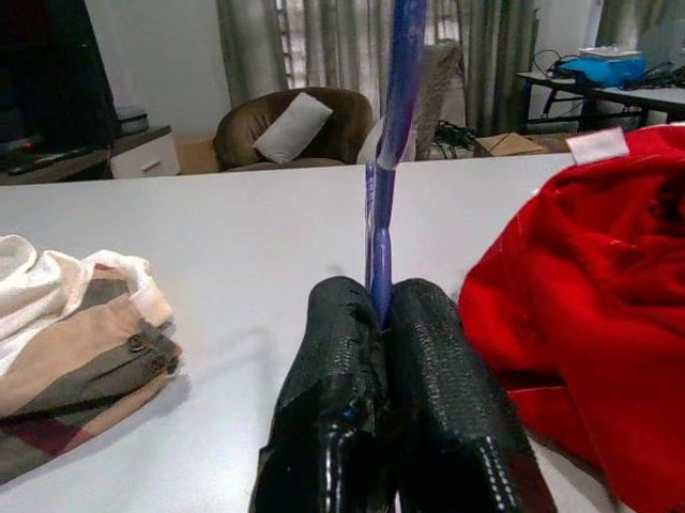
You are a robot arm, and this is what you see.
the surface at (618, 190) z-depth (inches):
9.5
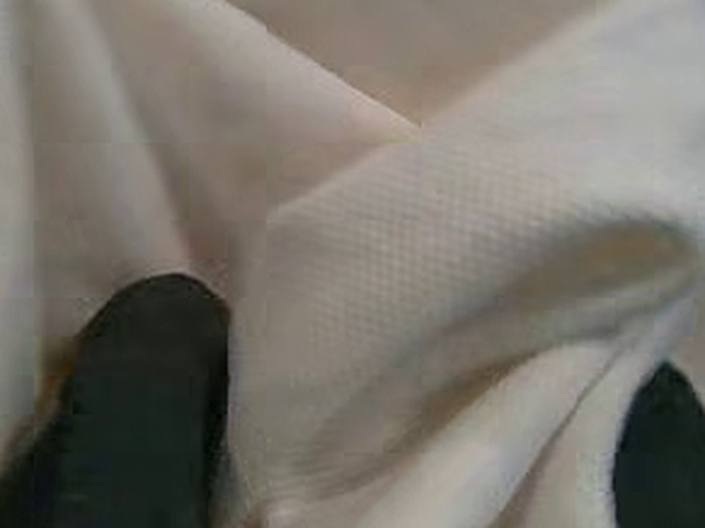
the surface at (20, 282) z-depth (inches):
3.0
